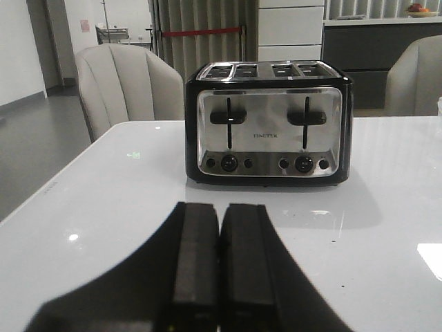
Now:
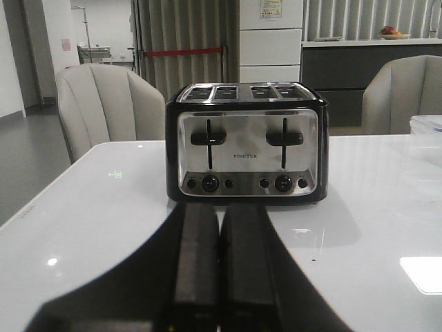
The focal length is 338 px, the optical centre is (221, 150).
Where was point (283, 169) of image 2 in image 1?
[304, 149]
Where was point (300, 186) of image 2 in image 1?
[321, 167]
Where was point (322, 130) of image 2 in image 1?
[346, 109]
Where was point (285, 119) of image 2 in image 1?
[308, 98]
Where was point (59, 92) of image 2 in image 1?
[79, 72]
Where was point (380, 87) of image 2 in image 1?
[406, 67]
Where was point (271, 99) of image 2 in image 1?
[292, 78]
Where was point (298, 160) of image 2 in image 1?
[319, 140]
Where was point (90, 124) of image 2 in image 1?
[110, 104]
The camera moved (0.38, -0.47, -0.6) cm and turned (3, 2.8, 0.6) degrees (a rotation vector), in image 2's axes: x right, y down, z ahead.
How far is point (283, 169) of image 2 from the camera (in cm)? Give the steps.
Same point in image 1: (304, 149)
Lens distortion: small
With the camera's turn undone = (304, 149) rotated by (-3, -2.8, -0.6) degrees = (287, 166)
Disparity in x = 287 − 283 = 4 px, too small to triangulate
Estimated depth ≈ 53.6 cm
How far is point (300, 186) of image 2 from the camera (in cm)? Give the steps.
Same point in image 1: (321, 167)
Lens distortion: small
With the camera's turn undone = (321, 167) rotated by (-3, -2.8, -0.6) degrees = (304, 184)
Disparity in x = 304 − 300 = 4 px, too small to triangulate
Estimated depth ≈ 53.4 cm
